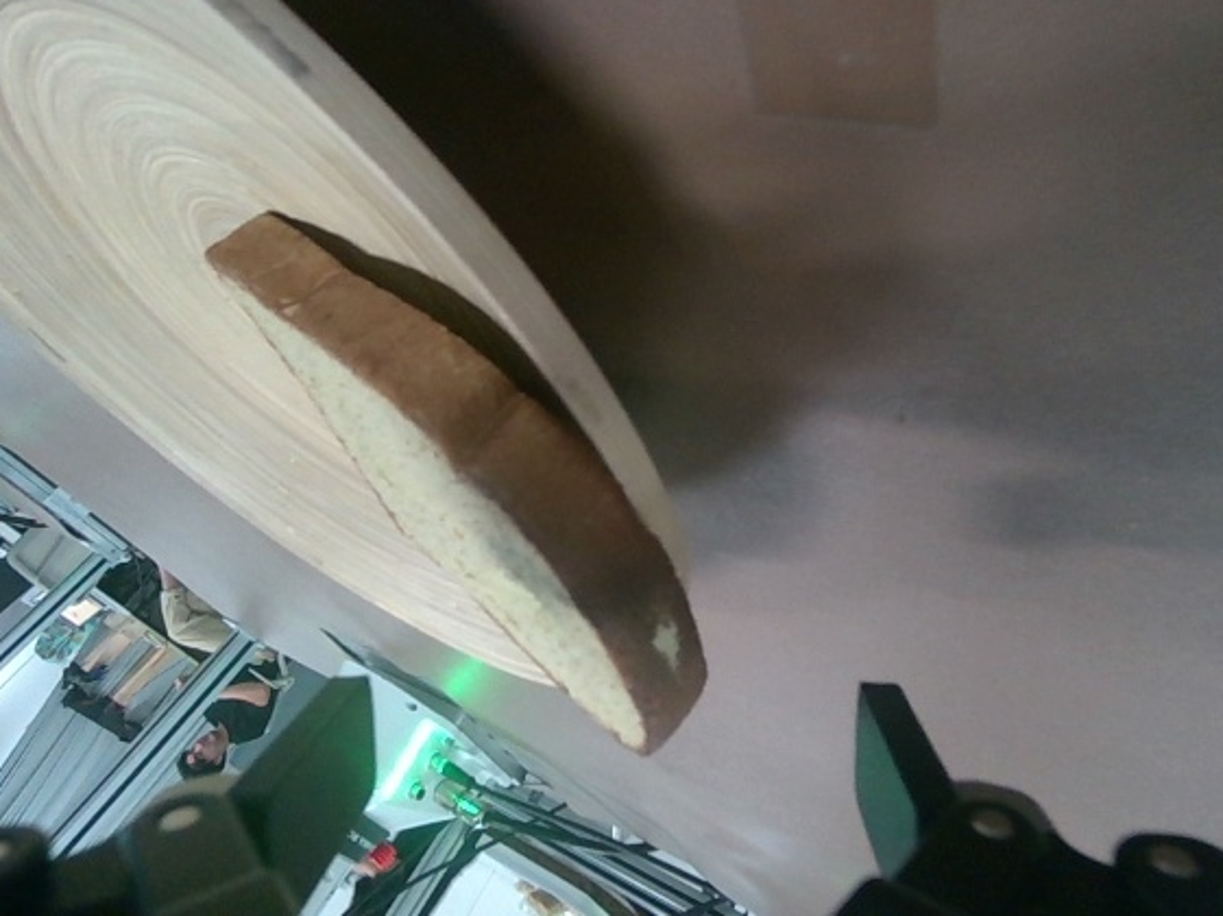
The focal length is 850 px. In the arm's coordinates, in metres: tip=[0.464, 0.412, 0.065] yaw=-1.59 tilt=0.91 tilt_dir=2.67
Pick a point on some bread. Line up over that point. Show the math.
Bread: pixel (476, 478)
Going straight down, the gripper lands at: (640, 674)
Gap right in the picture: about -0.037 m
Gap up in the picture: about 0.037 m
Picture right, in the arm's axes = (cos(yaw), sin(yaw)) = (cos(-1.59), sin(-1.59)) = (-0.019, -1.000)
Picture up, in the arm's axes = (-sin(yaw), cos(yaw)) = (1.000, -0.019)
Move = gap right * picture right + gap up * picture up = -0.037 * (-0.019, -1.000) + 0.037 * (1.000, -0.019) = (0.038, 0.036) m
Goal = tip + move = (0.464, 0.412) + (0.038, 0.036) = (0.502, 0.448) m
Length of the move = sqrt(0.038^2 + 0.036^2) = 0.052 m
Lined up before the move (within 0.02 m)? 0.052 >= 0.02, so no
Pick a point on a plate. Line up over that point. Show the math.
Plate: pixel (110, 129)
Going straight down, the gripper lands at: (640, 674)
Gap right in the picture: about -0.189 m
Gap up in the picture: about 0.035 m
Picture right, in the arm's axes = (cos(yaw), sin(yaw)) = (cos(-1.59), sin(-1.59)) = (-0.019, -1.000)
Picture up, in the arm's axes = (-sin(yaw), cos(yaw)) = (1.000, -0.019)
Move = gap right * picture right + gap up * picture up = -0.189 * (-0.019, -1.000) + 0.035 * (1.000, -0.019) = (0.039, 0.188) m
Goal = tip + move = (0.464, 0.412) + (0.039, 0.188) = (0.503, 0.600) m
Length of the move = sqrt(0.039^2 + 0.188^2) = 0.192 m
Lined up before the move (within 0.02 m)? 0.192 >= 0.02, so no
